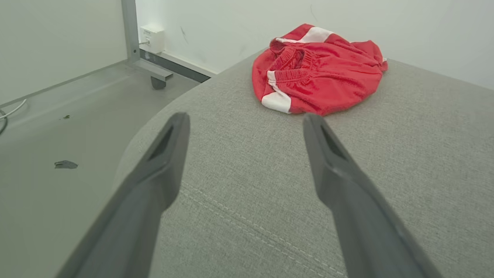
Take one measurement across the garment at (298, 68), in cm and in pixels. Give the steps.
Physical size: about 17.1 cm
Opposite edges: (257, 57), (376, 90)
Apparent size = sqrt((376 - 257)^2 + (90 - 57)^2) = 123 px
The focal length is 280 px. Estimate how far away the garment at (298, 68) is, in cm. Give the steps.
Distance = focal length * physical size / apparent size = 280 * 17.1 / 123 = 38.9 cm
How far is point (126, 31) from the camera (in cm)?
93.8
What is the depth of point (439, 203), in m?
0.248
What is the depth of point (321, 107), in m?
0.328
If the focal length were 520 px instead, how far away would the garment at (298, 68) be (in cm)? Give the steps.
Distance = focal length * physical size / apparent size = 520 * 17.1 / 123 = 72.3 cm
